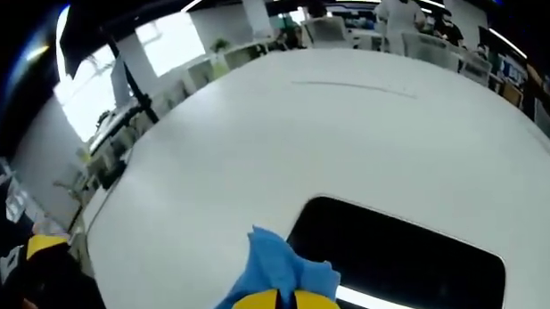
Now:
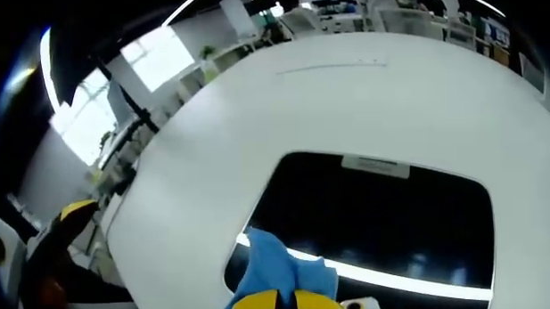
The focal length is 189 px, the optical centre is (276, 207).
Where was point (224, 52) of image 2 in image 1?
[236, 49]
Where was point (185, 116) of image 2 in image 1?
[187, 111]
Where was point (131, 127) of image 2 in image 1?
[129, 113]
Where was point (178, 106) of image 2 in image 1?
[181, 97]
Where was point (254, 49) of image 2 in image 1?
[267, 51]
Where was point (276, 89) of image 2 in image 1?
[293, 101]
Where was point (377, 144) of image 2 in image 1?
[407, 198]
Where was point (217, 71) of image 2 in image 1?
[226, 67]
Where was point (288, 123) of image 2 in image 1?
[307, 148]
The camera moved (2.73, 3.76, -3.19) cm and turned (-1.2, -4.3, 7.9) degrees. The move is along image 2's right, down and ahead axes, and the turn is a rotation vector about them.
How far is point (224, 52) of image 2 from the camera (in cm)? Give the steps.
In image 1: (236, 49)
Lens distortion: too large to triangulate
Depth by eye ≈ 269.9 cm
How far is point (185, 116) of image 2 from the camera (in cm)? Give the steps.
In image 1: (187, 111)
Lens distortion: too large to triangulate
Depth by eye ≈ 51.4 cm
